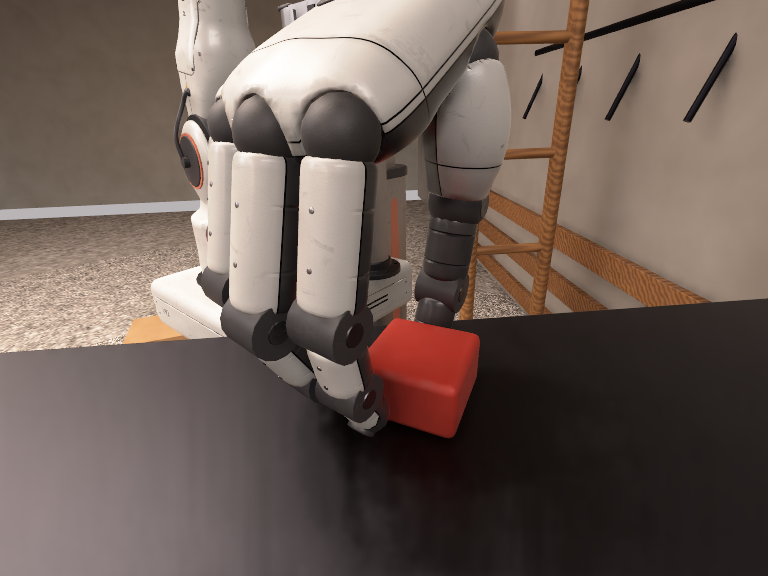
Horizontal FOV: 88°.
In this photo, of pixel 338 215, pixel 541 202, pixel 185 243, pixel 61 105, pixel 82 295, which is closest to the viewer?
pixel 338 215

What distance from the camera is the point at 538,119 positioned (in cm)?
200.6

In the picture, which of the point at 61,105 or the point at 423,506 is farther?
the point at 61,105

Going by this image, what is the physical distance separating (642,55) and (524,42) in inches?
15.74

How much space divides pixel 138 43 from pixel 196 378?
6.54 m

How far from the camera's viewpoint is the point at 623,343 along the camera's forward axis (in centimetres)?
25.9

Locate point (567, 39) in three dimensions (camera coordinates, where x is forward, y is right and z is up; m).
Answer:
(1.250, 0.579, 0.785)

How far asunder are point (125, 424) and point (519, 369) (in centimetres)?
21.8

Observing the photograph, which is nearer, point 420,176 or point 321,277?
point 321,277

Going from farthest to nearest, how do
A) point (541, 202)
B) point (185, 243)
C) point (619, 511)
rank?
point (185, 243), point (541, 202), point (619, 511)

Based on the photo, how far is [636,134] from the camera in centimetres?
133.6

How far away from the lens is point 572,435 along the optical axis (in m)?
0.19

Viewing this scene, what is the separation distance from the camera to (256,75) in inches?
5.00

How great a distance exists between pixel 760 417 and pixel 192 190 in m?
6.58

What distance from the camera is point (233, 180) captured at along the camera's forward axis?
0.13 meters

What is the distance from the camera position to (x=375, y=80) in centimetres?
11.4

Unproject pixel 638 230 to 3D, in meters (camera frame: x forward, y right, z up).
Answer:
(1.355, 0.871, 0.197)

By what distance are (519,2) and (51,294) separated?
3.52 metres

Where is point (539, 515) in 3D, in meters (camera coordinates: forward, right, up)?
(0.151, 0.059, -0.087)

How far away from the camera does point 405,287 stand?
668 mm

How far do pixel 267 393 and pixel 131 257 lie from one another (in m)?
3.95

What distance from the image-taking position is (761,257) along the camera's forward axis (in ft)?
3.12
